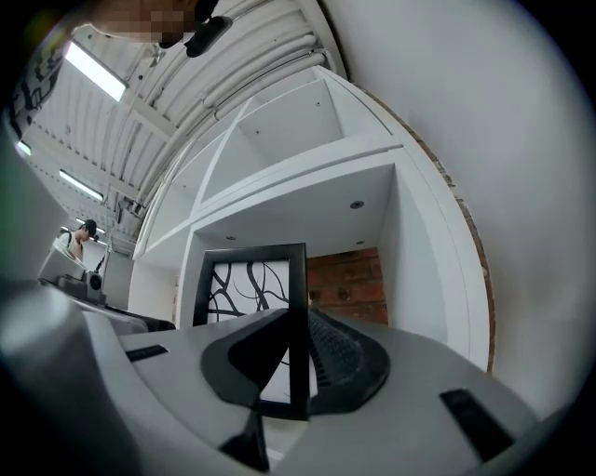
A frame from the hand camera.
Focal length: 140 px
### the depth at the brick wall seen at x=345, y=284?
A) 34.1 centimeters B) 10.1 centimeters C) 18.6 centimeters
A) 34.1 centimeters

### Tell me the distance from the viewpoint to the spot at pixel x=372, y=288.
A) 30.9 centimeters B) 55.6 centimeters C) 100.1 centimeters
A) 30.9 centimeters

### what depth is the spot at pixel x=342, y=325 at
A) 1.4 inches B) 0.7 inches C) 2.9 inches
C) 2.9 inches

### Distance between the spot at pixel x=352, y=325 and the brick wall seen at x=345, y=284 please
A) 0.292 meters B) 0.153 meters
A) 0.292 meters

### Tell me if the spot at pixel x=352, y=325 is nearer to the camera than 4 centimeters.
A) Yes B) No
B) No

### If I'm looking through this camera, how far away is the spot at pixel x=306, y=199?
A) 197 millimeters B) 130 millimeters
B) 130 millimeters

